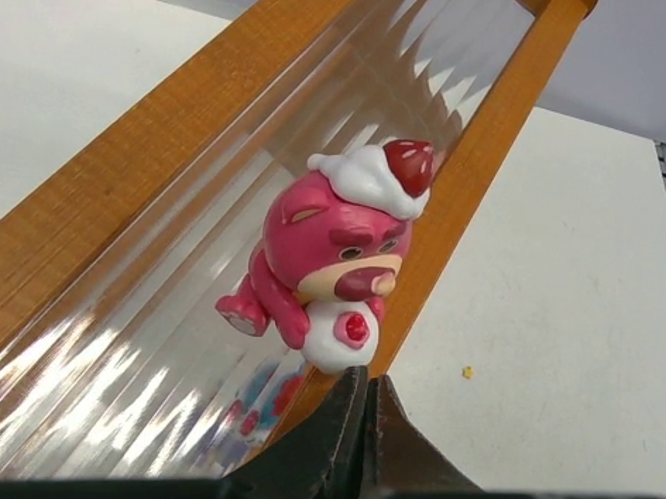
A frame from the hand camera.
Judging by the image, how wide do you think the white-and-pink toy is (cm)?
Approximately 3.3 centimetres
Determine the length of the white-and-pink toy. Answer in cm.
Approximately 5.6 centimetres
